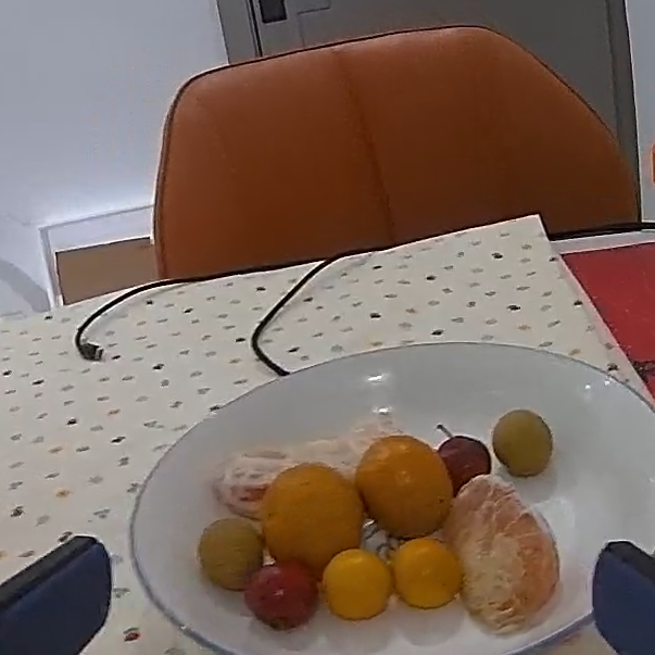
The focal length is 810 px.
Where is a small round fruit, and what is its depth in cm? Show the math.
Position in the image: (357, 579)
Opposite edges: (323, 577), (391, 594)
Apparent size = sqrt((391 - 323)^2 + (594 - 577)^2) = 70 px
Actual size: about 2.4 cm
Depth = focal length * actual size / apparent size = 810 * 2.4 / 70 = 27.8 cm
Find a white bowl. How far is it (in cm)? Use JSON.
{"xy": [617, 481], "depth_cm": 29.7}
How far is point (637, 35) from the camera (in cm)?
162.2
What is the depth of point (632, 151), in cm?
177.1
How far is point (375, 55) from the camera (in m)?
0.795
